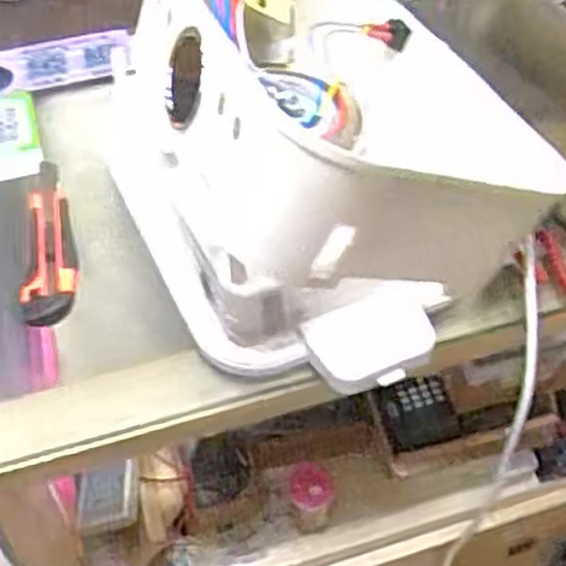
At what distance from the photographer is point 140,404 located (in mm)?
555

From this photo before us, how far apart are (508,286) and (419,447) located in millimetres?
250

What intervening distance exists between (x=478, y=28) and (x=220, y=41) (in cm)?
34.4

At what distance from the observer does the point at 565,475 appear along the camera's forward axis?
911mm

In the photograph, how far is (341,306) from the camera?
0.57 metres

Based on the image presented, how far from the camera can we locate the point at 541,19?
722 mm

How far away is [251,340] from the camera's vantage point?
55.5 centimetres

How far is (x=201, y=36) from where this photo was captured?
0.52 metres

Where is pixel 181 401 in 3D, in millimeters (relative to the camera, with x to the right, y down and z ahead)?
(-71, 82, 558)

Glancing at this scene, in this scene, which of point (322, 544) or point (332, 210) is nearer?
point (332, 210)

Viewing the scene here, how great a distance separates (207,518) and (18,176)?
1.316ft

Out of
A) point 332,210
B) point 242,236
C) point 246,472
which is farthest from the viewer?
point 246,472

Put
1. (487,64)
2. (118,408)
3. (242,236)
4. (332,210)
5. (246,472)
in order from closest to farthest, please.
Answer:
(332,210)
(242,236)
(118,408)
(487,64)
(246,472)

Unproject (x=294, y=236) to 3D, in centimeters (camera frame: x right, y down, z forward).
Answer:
(0.7, -2.8, 47.6)

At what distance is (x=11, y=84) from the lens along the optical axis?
81.4cm

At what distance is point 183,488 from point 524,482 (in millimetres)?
378

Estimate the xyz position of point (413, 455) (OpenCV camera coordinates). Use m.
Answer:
(0.130, 0.172, 0.805)

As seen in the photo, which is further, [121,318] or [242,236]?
[121,318]

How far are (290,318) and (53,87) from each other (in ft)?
1.35

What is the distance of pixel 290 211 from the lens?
0.47 meters

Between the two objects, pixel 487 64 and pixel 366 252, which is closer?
pixel 366 252

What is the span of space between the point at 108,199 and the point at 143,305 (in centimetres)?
12.5

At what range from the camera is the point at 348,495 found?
88.2cm
